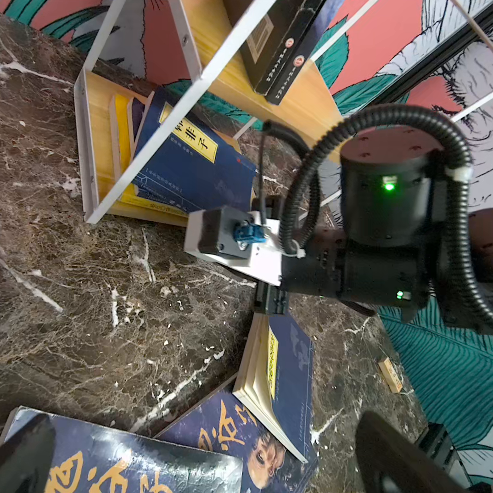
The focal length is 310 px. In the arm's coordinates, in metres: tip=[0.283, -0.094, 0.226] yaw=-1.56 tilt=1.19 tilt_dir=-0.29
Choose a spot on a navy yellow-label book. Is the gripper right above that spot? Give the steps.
Navy yellow-label book: pixel (193, 168)
Going straight down, the gripper lands at: (29, 468)
Error right in the picture ≈ 0.089 m
Error up in the picture ≈ 0.302 m
Picture right, in the arm's axes = (cos(yaw), sin(yaw)) = (cos(-1.56), sin(-1.56)) = (0.011, -1.000)
Picture up, in the arm's axes = (-sin(yaw), cos(yaw)) = (1.000, 0.011)
Move = error right × picture right + error up × picture up = 0.089 × (0.011, -1.000) + 0.302 × (1.000, 0.011) = (0.303, -0.086) m
New position = tip + move = (0.283, -0.094) + (0.303, -0.086) = (0.586, -0.180) m
Distance to move = √(0.303² + (-0.086)²) = 0.315 m
Lined up (within 0.02 m)? 0.315 ≥ 0.02, so no
